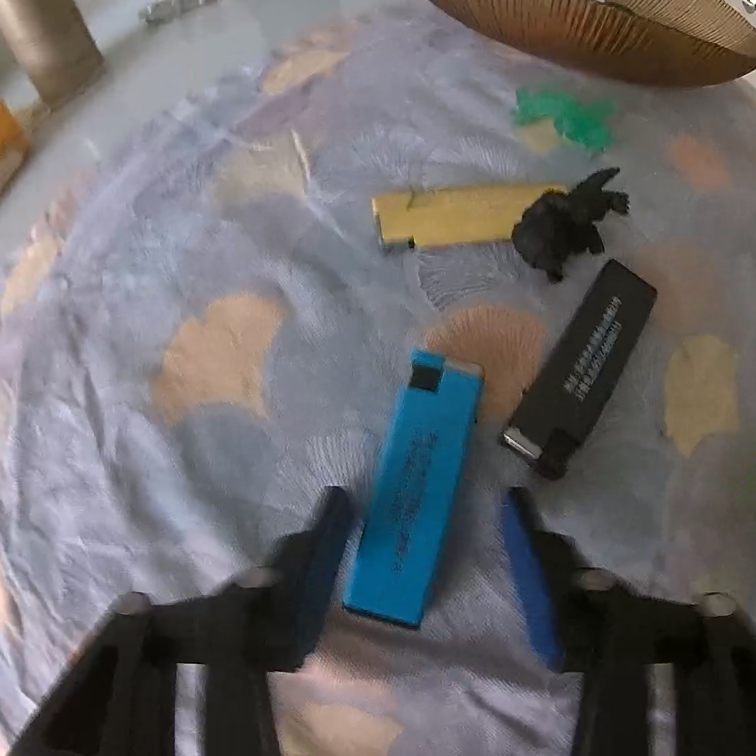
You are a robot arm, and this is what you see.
**Question:** Could you tell me whether the blue rectangular lighter at (436, 406) would fit into a gap 9 millimetres wide? Reply YES or NO.
**Answer:** NO

**Question:** How much distance separates the camera from the black animal figurine at (555, 229)? Use a full sentence.
**Answer:** The depth of the black animal figurine at (555, 229) is 125 millimetres.

**Question:** Distance of the blue rectangular lighter at (436, 406) from the lens? Use a full sentence.
**Answer:** From the lens, the blue rectangular lighter at (436, 406) is about 122 millimetres away.

